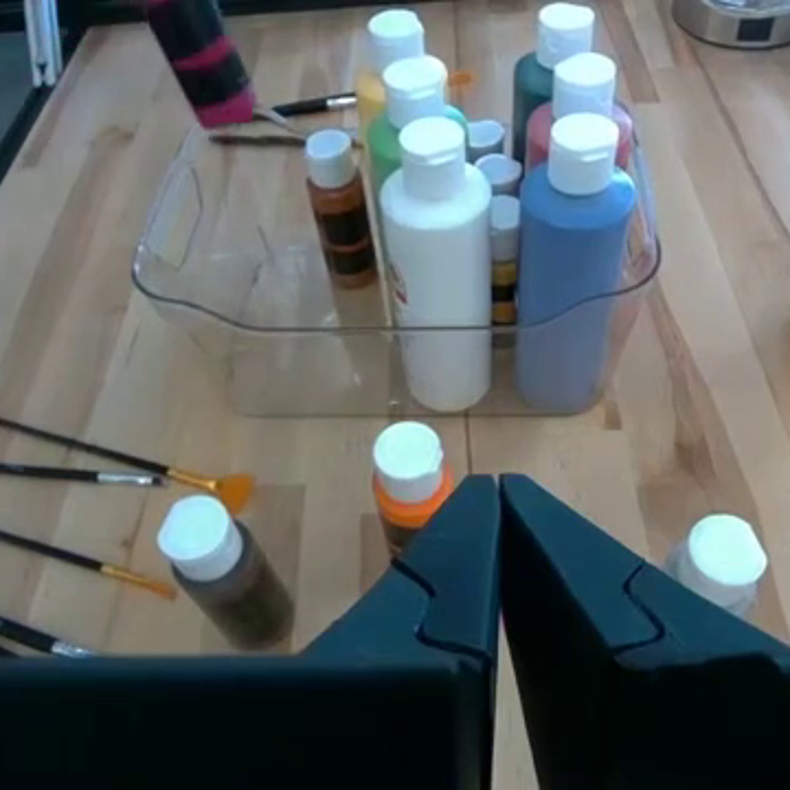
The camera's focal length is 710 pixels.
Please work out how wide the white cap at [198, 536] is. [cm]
3.2 cm.
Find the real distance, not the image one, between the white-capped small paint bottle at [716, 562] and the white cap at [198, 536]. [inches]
7.3 in.
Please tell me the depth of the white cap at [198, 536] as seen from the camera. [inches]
10.3 in.
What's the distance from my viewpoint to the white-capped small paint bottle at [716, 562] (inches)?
9.6 in.
